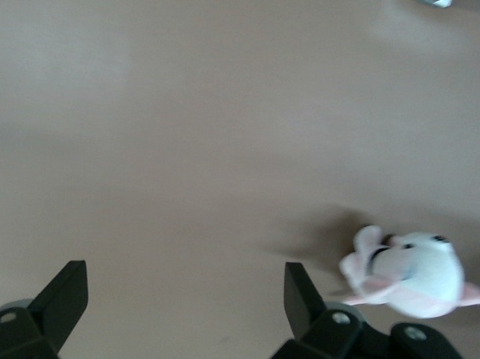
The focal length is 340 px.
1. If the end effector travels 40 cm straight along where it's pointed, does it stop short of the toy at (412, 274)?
no
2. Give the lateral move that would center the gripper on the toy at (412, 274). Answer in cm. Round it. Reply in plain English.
It's 27 cm right.
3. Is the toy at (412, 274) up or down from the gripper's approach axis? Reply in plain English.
Go down.
